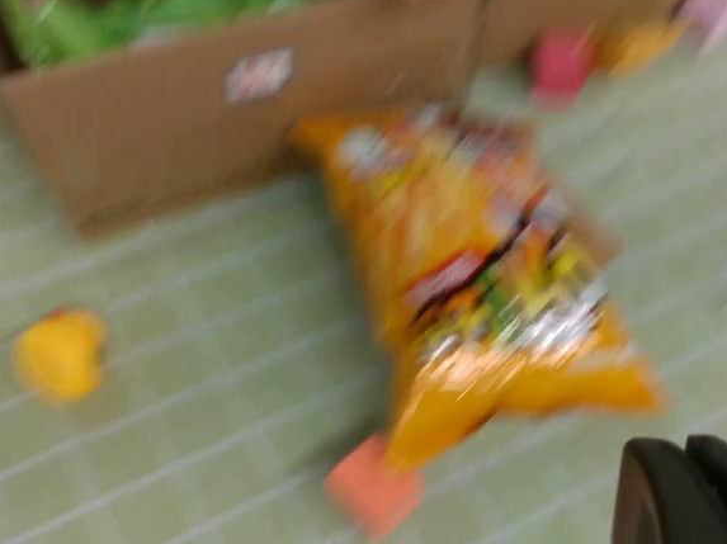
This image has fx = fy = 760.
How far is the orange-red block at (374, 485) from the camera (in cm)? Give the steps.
Actual span: about 4.5 cm
Edges: (347, 455), (404, 517)
Apparent span = sqrt((404 - 347)^2 + (517 - 455)^2) = 84 px
Depth = focal length * actual span / apparent span = 760 * 4.5 / 84 = 40.7 cm
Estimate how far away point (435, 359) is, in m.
0.39
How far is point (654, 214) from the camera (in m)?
0.56
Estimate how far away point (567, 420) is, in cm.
46.5
